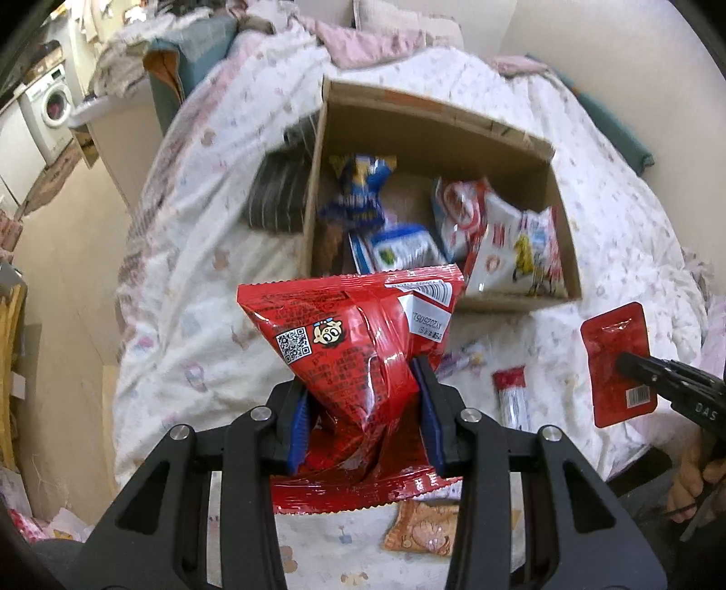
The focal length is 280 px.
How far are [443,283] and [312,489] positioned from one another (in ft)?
0.32

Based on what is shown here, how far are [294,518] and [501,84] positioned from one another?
1283mm

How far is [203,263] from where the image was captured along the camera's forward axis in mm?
268

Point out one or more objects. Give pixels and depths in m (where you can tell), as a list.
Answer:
- red-and-white stick [511,395]: 0.254 m
- white patterned bedspread [191,254]: 0.270 m
- flat red packet [610,387]
- open cardboard box [436,132]: 0.258 m
- crumpled red snack bag [359,345]: 0.090 m

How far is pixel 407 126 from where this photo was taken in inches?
9.93

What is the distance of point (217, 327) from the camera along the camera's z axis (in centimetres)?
23.2

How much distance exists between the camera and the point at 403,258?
0.22 m

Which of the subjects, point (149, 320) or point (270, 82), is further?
point (270, 82)

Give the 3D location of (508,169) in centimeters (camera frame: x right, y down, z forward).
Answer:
(18.4, -15.7, 30.0)

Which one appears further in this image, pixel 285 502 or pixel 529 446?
pixel 285 502

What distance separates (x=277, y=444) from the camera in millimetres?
67

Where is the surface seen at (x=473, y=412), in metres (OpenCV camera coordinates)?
(0.034, 0.038, 0.076)

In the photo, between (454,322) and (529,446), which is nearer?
(529,446)

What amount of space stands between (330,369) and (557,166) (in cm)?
69.7

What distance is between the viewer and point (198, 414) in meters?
0.20

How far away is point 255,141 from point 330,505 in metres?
0.45

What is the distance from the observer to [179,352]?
0.22m

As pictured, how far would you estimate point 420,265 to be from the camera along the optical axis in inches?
9.13
